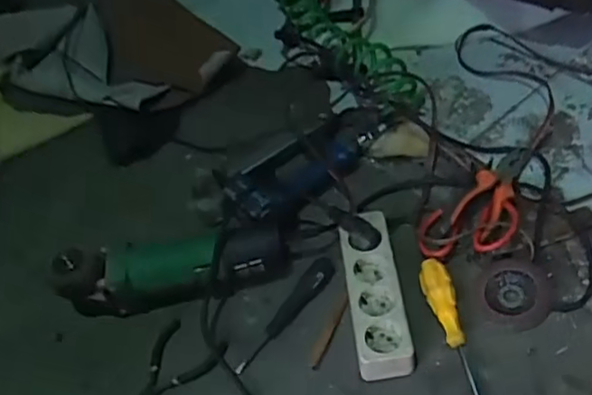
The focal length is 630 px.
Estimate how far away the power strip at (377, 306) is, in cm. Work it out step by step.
Opposite edges: (363, 213), (389, 379)
Physical size: about 18.5 cm
Size in the image = sqrt((389 - 363)^2 + (379 - 213)^2) = 168 px
Depth = focal length * physical size / size in the image = 630 * 18.5 / 168 = 69.4 cm
